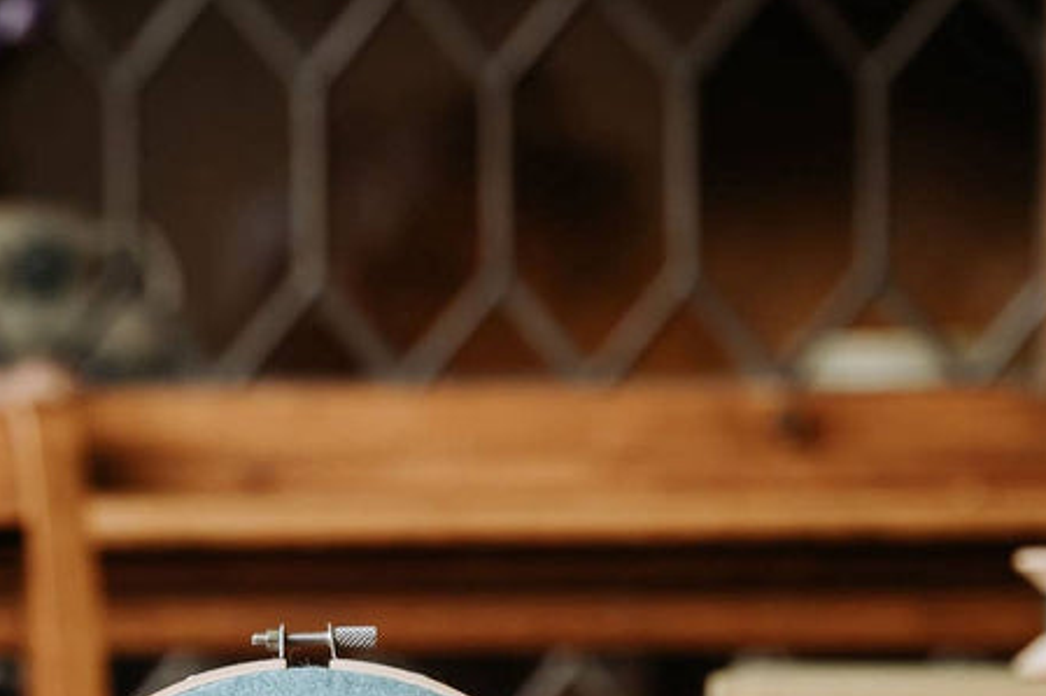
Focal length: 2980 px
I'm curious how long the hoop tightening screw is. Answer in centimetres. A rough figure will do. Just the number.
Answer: 3
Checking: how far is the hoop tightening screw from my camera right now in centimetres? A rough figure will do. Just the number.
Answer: 76
